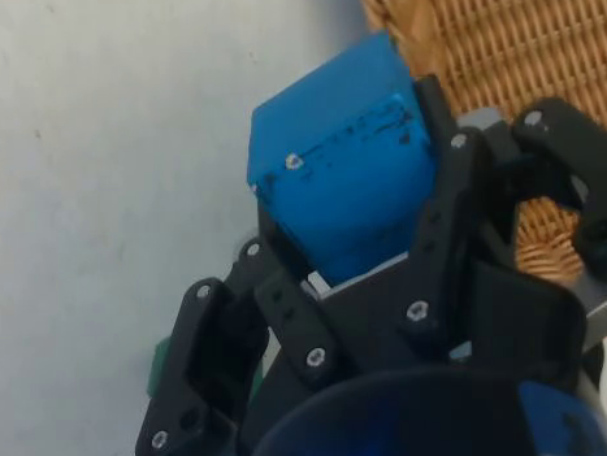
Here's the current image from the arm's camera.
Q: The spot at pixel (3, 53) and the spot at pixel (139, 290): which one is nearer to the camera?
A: spot at pixel (3, 53)
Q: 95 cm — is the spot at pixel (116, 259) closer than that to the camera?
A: Yes.
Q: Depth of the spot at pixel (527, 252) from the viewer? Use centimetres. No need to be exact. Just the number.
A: 47
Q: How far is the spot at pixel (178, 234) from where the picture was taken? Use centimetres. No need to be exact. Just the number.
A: 47
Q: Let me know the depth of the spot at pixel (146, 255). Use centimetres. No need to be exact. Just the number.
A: 47
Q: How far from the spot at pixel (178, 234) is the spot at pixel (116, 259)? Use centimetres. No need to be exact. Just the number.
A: 4
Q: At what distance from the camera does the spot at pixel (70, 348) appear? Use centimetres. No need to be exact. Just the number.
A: 50
